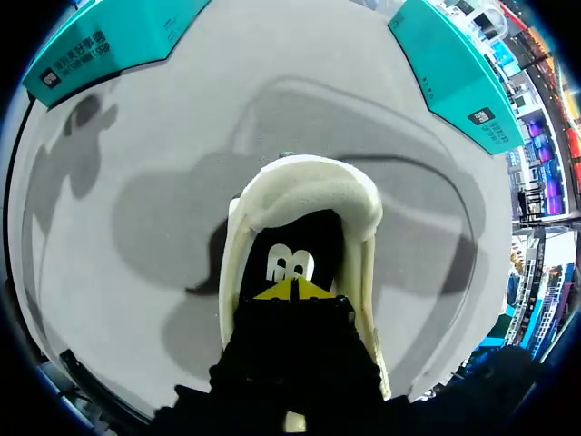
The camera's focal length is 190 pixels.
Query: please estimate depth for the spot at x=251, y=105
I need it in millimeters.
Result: ~173 mm.
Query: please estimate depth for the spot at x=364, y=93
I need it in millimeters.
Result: ~209 mm.
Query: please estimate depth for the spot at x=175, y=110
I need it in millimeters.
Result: ~155 mm.
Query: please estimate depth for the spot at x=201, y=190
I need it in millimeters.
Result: ~157 mm.
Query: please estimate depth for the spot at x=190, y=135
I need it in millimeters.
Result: ~158 mm.
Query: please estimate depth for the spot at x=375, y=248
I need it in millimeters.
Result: ~192 mm.
